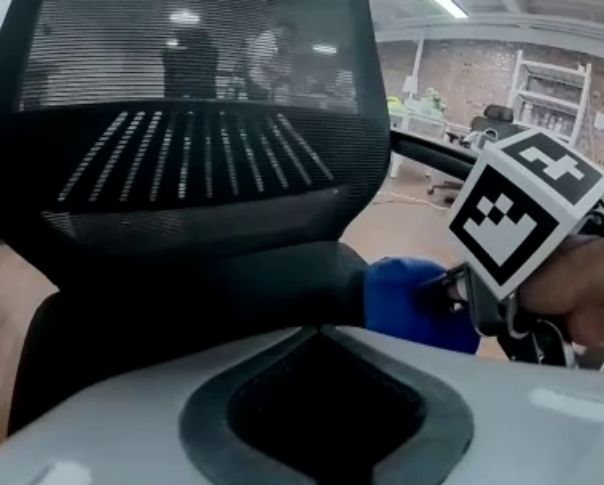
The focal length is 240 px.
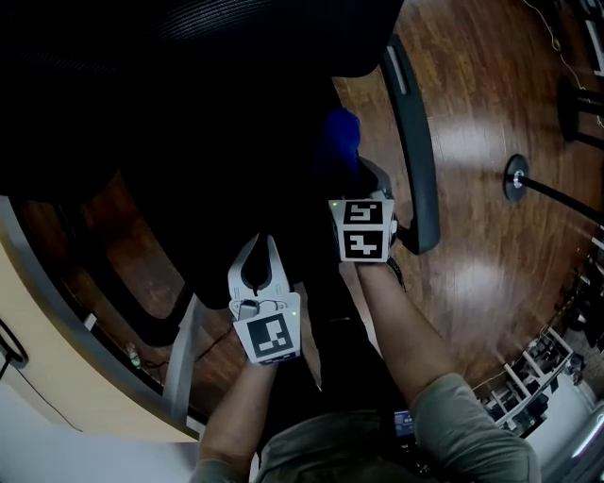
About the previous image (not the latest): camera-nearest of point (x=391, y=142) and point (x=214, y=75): Point (x=214, y=75)
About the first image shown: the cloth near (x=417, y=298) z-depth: 23.6 cm
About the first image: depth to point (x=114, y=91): 17.9 cm
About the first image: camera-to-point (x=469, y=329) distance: 19.4 cm
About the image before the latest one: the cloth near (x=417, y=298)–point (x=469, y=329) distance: 6.0 cm
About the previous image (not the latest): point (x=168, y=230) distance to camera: 28.0 cm
